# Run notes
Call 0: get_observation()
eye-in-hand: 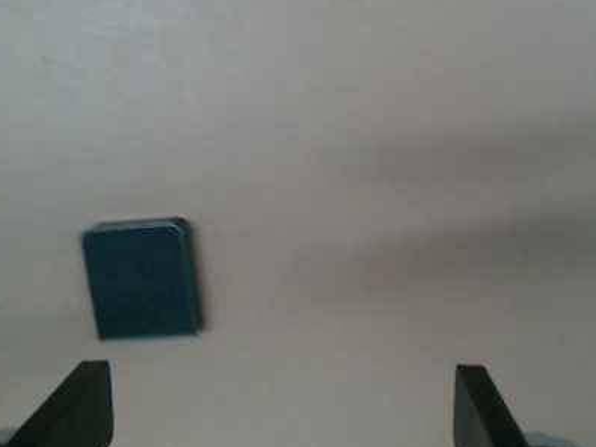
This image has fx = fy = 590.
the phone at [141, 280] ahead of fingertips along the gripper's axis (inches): 9
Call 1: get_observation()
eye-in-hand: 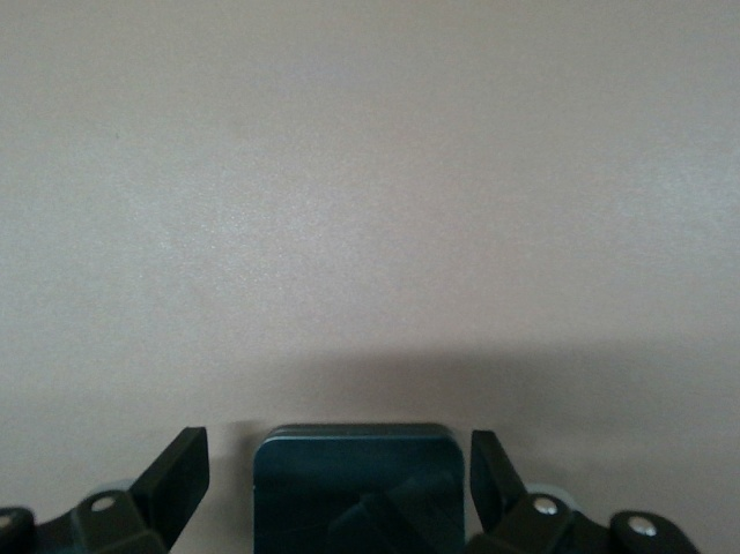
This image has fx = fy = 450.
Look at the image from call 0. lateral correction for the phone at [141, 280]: left
